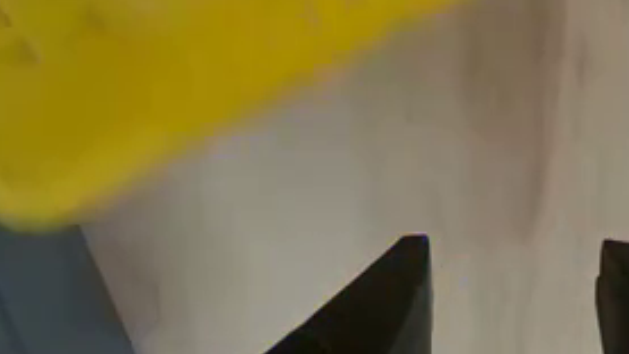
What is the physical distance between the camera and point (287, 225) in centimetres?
17.4

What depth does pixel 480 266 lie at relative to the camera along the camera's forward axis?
17.8 cm

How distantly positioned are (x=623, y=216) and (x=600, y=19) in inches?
1.98

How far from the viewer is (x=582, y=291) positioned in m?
0.18

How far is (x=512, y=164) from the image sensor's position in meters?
0.17

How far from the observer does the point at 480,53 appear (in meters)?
0.16

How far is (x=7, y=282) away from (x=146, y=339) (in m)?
0.03

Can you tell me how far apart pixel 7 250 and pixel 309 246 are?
63 millimetres

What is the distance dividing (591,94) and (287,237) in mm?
79

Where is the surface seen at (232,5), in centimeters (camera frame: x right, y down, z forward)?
(-1.6, -3.6, 15.9)

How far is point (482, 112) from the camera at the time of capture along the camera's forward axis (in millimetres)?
166

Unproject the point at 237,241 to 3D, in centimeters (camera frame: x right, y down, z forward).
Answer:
(-1.6, 1.4, 17.5)

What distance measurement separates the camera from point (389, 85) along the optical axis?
6.44 inches

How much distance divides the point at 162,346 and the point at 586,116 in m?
0.11

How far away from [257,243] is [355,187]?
2.6 cm

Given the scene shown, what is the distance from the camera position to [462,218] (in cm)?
17.4

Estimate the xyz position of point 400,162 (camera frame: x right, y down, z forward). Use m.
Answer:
(0.020, -0.003, 0.169)

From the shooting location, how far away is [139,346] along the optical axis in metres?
0.18
